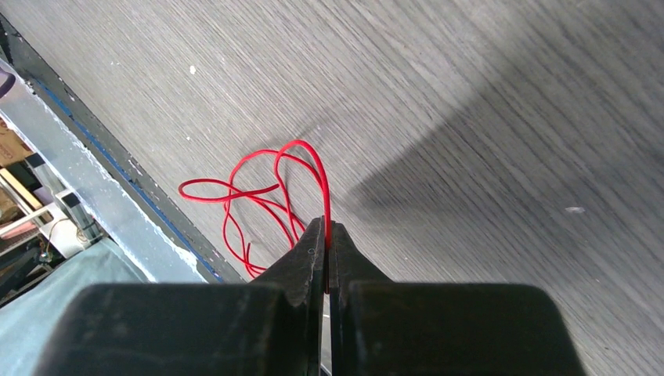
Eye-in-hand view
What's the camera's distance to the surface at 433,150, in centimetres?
11.2 centimetres.

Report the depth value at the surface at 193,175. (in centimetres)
25.6 centimetres.

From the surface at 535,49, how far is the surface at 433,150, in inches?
1.6 inches.

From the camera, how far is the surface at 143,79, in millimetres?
215 millimetres.

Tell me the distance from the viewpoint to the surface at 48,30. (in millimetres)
272 millimetres.

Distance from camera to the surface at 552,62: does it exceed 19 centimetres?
Nope.

